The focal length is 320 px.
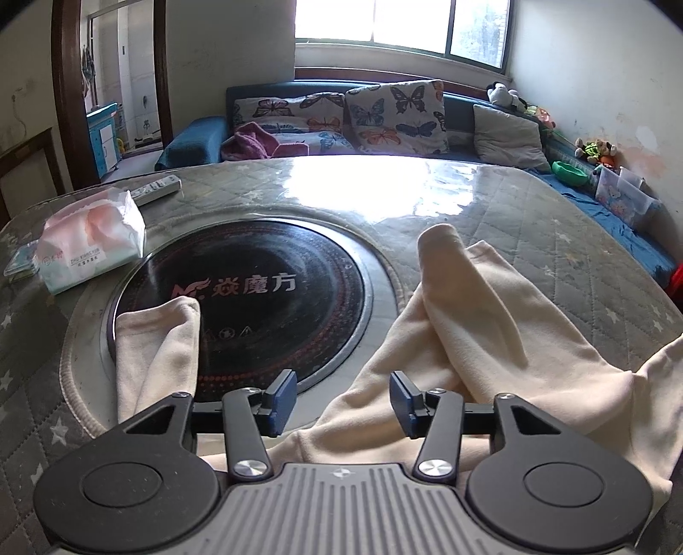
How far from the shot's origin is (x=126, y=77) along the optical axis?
2.429 meters

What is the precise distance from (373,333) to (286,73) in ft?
6.190

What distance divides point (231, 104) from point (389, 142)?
0.908 meters

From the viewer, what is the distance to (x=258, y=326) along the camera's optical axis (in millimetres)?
233

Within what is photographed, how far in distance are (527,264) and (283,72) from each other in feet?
6.022

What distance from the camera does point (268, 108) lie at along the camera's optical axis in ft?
4.667

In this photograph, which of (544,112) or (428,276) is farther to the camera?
(544,112)

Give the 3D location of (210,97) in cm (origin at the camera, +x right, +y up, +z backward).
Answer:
(-76.9, 118.1, -145.4)

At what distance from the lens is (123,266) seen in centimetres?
27.3

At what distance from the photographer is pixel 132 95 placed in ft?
8.775

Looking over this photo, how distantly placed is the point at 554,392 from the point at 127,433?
0.245 m

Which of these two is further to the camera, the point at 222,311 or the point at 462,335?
the point at 222,311

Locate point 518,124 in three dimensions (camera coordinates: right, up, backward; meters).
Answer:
(1.221, 1.223, -1.701)

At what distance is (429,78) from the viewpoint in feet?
6.910

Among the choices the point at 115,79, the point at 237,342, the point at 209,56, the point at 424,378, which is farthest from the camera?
the point at 115,79

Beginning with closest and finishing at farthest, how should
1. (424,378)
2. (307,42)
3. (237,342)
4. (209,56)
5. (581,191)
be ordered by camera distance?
1. (424,378)
2. (237,342)
3. (209,56)
4. (581,191)
5. (307,42)

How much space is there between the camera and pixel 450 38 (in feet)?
6.506

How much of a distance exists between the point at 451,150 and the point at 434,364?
1.959 meters

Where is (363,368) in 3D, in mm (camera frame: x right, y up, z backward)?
(13, -43, -199)

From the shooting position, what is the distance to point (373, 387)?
0.186 meters

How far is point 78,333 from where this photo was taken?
206mm

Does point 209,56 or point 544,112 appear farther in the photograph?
point 544,112

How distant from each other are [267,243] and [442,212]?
0.222 meters
